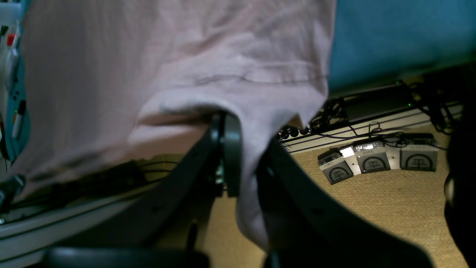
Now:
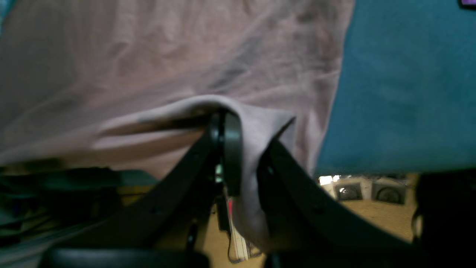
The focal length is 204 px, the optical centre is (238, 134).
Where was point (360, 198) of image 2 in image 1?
[388, 168]
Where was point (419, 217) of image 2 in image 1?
[451, 181]
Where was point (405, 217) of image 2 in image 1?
[437, 184]
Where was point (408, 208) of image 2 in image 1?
[440, 173]
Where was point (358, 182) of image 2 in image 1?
[383, 152]
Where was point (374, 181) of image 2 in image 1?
[401, 150]
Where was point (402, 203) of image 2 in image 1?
[434, 169]
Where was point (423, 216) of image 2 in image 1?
[454, 181]
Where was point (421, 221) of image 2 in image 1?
[453, 185]
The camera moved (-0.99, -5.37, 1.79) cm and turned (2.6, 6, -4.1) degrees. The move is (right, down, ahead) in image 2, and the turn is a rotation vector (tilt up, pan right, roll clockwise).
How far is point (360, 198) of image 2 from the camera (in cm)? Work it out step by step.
In image 1: (388, 168)
Lens distortion: small
Without the rotation = (388, 168) rotated by (-2.6, -6, 4.1) degrees = (356, 184)
Disparity in y = 184 - 198 = -14 px
Pixels from centre = 184 - 134 = 50 px
Depth = (focal length * move down - pixels from centre * move ahead) / disparity = (204 * (-5.37) - 50 * 1.79) / (-14) = (-1095.48 - 89.5) / (-14) = -1184.98 / (-14) = 84.6 cm
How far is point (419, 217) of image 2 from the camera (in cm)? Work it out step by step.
In image 1: (451, 181)
Lens distortion: too large to triangulate
Depth by eye: about 75.0 cm
